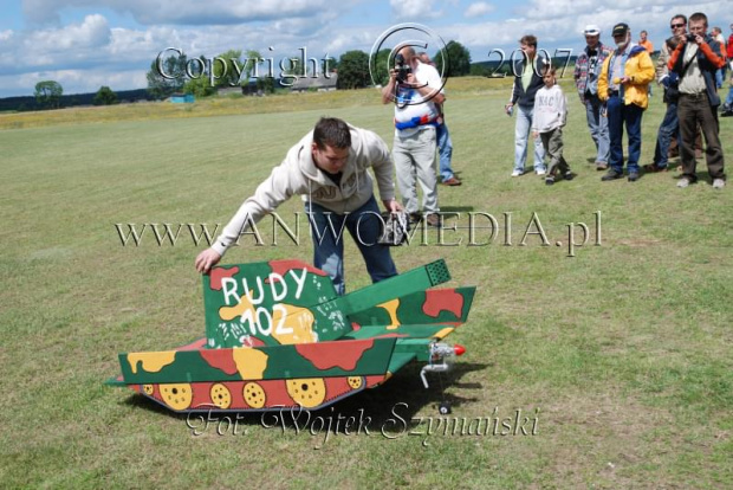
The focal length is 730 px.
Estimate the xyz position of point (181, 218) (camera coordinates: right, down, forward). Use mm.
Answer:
(-3354, -482, 13188)

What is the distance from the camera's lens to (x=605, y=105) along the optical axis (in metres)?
12.6

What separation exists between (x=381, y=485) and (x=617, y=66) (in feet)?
31.7

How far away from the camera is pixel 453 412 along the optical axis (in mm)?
4922

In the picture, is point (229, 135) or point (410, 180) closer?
point (410, 180)

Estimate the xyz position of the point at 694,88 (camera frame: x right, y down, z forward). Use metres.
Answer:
(4.74, -2.26, 10.51)

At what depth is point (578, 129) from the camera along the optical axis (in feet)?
70.9

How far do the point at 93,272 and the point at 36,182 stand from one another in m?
11.9

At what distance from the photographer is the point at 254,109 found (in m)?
59.2

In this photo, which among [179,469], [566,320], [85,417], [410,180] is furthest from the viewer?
[410,180]

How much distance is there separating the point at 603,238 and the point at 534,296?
7.93 ft

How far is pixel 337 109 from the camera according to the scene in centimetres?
4884

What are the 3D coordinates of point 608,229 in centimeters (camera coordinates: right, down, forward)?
(318, -21, 956)

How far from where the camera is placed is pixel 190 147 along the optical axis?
2816 cm

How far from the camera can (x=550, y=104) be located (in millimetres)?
12961

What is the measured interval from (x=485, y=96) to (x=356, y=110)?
11161 millimetres

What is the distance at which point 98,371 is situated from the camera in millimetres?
6215

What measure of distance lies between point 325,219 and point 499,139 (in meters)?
16.5

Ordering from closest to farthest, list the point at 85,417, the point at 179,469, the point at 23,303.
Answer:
the point at 179,469, the point at 85,417, the point at 23,303

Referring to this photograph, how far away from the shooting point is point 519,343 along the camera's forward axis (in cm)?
600

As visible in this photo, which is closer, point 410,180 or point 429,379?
point 429,379

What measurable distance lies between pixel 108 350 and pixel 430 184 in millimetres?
5216

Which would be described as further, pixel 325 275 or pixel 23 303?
pixel 23 303
